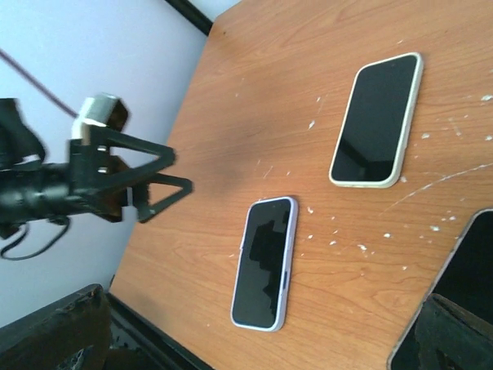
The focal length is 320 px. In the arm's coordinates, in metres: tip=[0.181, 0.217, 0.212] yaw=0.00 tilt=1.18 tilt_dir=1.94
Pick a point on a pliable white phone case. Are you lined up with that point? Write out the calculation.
Pliable white phone case: pixel (387, 183)
Going straight down, the gripper lands at: (461, 353)
Gap right in the picture: about -0.017 m
Gap up in the picture: about 0.145 m
Picture right, in the arm's axes = (cos(yaw), sin(yaw)) = (cos(0.00), sin(0.00)) = (1.000, 0.000)
Picture up, in the arm's axes = (-sin(yaw), cos(yaw)) = (0.000, 1.000)
Move = gap right * picture right + gap up * picture up = -0.017 * (1.000, 0.000) + 0.145 * (0.000, 1.000) = (-0.017, 0.145) m
Goal = tip + move = (0.181, 0.217) + (-0.017, 0.145) = (0.164, 0.362) m
Distance to move = sqrt((-0.017)^2 + 0.145^2) = 0.146 m
Lined up (within 0.02 m)? 0.146 >= 0.02, so no
